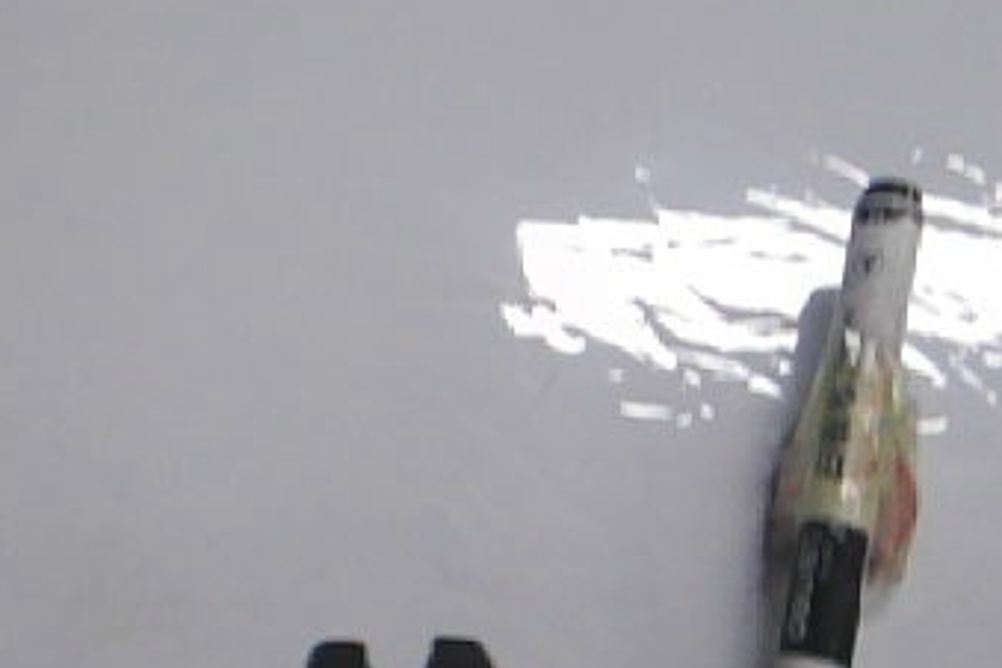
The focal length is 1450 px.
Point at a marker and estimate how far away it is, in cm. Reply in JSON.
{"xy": [846, 486], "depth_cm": 30.0}
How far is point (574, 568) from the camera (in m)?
0.317
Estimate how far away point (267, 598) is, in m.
0.314
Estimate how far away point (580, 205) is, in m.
0.357
